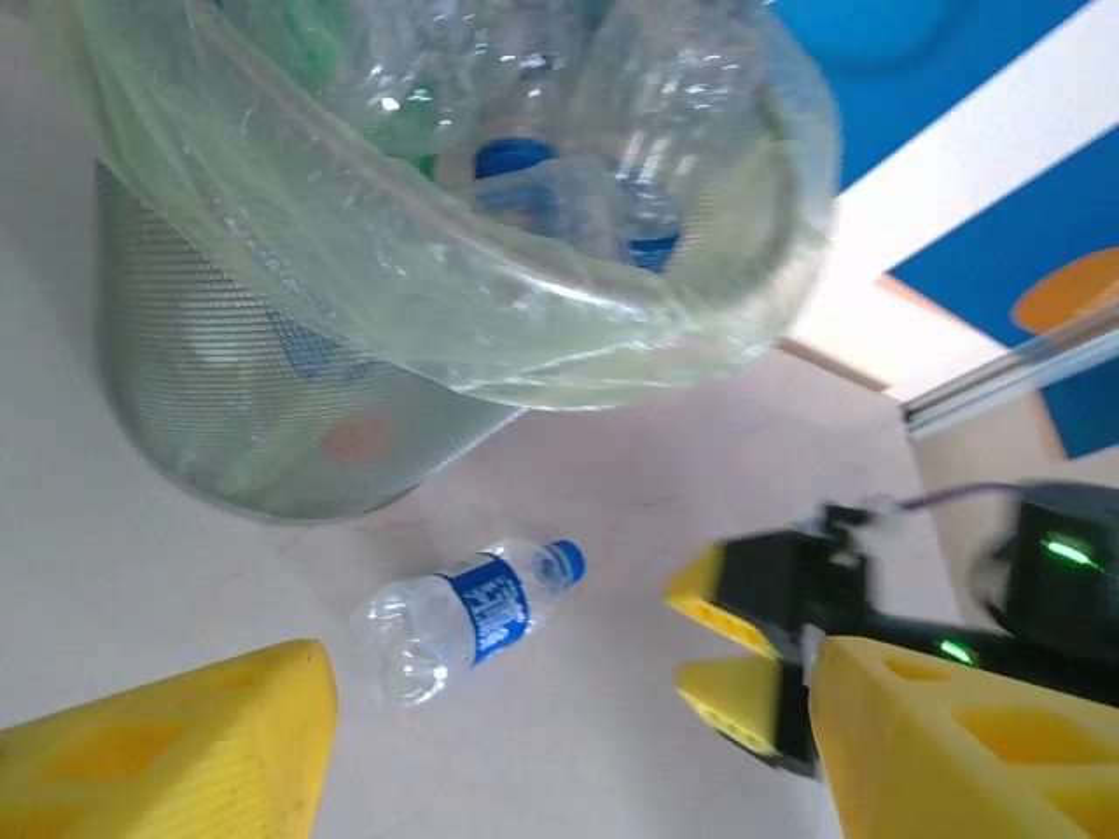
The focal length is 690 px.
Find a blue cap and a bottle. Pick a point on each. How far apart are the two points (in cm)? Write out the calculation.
Blue cap: at (507, 156), depth ≈ 23.8 cm
Bottle: at (429, 628), depth ≈ 34.7 cm
Offset in the image plane ≈ 20.3 cm
Depth offset = 34.7 - 23.8 = 10.9 cm
Total distance = √(offset in the image plane² + depth offset²) = √(20.3² + 10.9²) = 23.0 cm
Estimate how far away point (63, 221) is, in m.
0.39
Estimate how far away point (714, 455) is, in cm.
62.6
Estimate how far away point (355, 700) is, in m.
0.37
